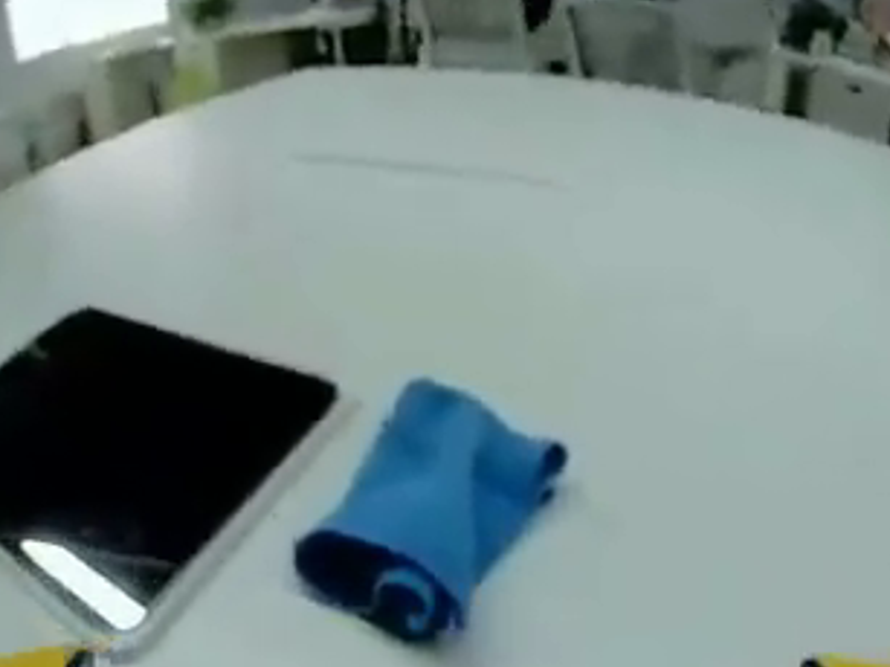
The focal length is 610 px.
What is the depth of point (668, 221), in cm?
45.1
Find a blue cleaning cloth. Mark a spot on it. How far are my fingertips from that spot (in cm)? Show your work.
Where the fingertips would meet: pixel (476, 639), depth ≈ 12.8 cm
Blue cleaning cloth: pixel (450, 488), depth ≈ 20.4 cm
Forward = object depth - fingertip depth = 20.4 - 12.8 = 7.6 cm
Right of the fingertips ≈ -0.3 cm
Down from the fingertips ≈ -2.2 cm
Straight-line distance = sqrt(forward^2 + right^2 + down^2) = sqrt(7.6^2 + (-0.3)^2 + (-2.2)^2) = 7.9 cm
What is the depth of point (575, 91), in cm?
90.2
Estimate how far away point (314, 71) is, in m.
1.202
